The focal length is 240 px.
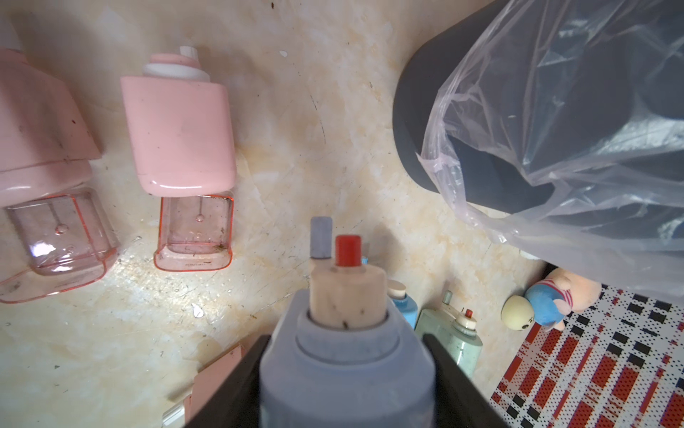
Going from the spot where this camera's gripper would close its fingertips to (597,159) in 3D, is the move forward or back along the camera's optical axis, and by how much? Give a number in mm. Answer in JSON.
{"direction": "forward", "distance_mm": 23}

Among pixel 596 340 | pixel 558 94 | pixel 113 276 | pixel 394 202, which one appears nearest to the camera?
pixel 558 94

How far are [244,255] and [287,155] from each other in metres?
0.108

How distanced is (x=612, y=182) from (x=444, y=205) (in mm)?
260

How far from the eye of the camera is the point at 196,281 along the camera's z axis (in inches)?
9.27

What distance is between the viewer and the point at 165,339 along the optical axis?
0.763 feet

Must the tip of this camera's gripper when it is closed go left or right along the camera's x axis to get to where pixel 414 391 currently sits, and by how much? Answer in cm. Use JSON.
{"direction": "right", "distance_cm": 1.8}

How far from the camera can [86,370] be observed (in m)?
0.208

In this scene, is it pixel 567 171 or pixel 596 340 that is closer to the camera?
pixel 567 171

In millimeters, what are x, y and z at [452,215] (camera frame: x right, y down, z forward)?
(174, 6, 392)

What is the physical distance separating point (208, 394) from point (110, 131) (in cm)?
22.9

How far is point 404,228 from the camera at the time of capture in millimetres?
348

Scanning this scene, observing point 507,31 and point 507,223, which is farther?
point 507,223

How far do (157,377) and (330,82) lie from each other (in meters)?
0.328

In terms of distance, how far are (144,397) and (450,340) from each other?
36.3cm

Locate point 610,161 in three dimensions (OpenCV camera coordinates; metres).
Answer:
(0.127, -0.023, 0.116)

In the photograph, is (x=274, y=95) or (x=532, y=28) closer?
(x=532, y=28)

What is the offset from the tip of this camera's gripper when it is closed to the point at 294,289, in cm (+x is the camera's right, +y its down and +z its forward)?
(-6.1, 3.7, 19.2)

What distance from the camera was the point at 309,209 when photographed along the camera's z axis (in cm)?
27.5

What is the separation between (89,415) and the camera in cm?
21.6

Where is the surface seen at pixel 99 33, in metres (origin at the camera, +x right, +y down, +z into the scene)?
(-0.177, -0.119, 0.172)

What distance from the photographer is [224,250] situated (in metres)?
0.240

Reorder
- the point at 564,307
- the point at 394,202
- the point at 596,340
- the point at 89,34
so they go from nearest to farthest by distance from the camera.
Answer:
the point at 89,34 < the point at 394,202 < the point at 564,307 < the point at 596,340

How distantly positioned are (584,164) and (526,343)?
2.572ft

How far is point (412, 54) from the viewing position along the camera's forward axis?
0.970 ft

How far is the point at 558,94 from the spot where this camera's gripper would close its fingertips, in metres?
0.155

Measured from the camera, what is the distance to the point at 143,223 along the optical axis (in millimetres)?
207
